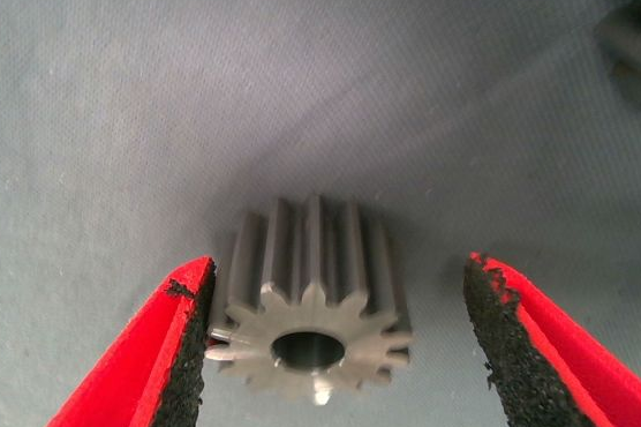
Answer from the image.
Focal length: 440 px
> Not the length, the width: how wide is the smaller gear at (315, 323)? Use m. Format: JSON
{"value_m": 0.037}
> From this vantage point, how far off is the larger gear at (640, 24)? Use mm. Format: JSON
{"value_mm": 72}
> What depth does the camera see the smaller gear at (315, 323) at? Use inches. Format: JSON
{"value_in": 3.1}
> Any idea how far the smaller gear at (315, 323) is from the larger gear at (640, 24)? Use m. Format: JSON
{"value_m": 0.074}
